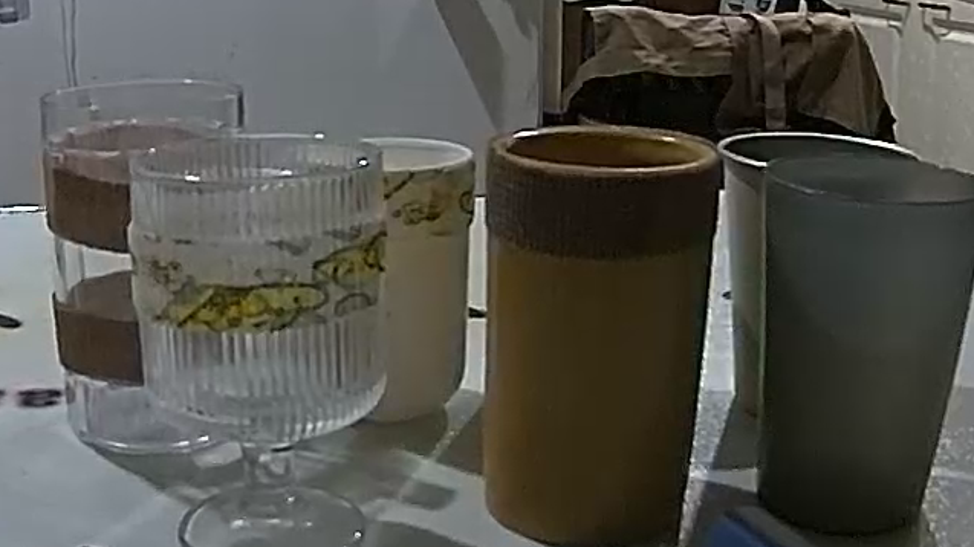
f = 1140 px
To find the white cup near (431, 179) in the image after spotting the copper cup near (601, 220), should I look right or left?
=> left
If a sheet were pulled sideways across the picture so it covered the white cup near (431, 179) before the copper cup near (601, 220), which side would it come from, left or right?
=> left
